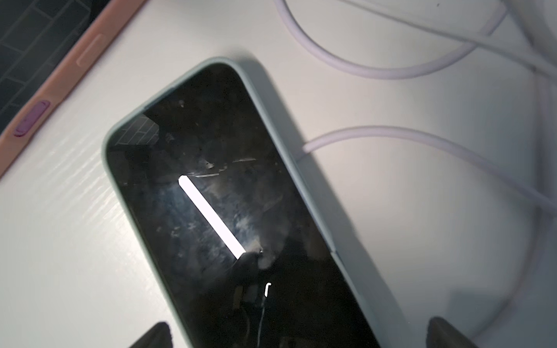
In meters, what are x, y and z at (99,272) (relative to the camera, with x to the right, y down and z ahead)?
(-0.084, 0.044, 0.127)

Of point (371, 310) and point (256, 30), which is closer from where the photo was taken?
point (371, 310)

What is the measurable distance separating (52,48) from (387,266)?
172 millimetres

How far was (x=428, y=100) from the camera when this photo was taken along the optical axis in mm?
112

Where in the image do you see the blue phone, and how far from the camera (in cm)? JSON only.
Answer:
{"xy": [230, 202], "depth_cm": 11.0}

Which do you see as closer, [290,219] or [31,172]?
[290,219]

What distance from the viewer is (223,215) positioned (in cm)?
11.0

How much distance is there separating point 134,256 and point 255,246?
61 mm

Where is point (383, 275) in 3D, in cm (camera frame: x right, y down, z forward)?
(4.5, 4.1, 10.9)

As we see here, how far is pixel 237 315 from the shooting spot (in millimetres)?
106

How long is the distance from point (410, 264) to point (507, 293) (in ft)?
0.133

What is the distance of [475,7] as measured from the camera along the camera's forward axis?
0.112 meters

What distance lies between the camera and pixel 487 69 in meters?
0.109

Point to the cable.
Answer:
[379, 128]

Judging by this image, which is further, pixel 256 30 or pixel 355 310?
pixel 256 30

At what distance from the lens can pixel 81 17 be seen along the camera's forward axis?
0.122 metres

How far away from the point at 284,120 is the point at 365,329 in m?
0.087

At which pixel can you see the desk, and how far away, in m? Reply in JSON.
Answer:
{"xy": [37, 282], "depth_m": 0.131}

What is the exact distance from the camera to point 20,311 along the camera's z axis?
132mm

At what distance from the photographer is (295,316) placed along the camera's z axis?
0.102m
